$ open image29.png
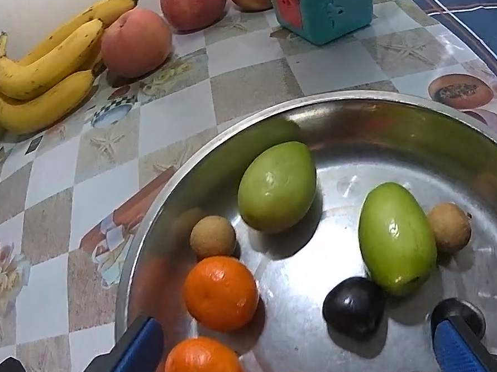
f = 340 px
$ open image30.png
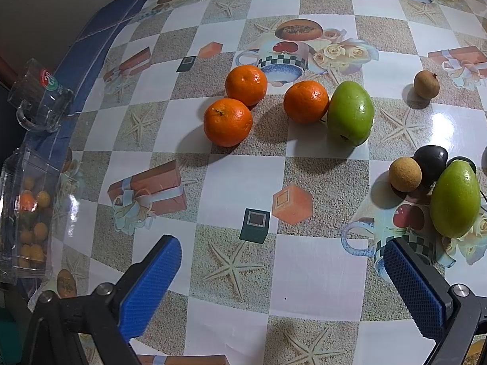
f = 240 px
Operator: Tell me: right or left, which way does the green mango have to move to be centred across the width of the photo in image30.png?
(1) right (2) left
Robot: (2)
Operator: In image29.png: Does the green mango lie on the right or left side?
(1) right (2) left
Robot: (1)
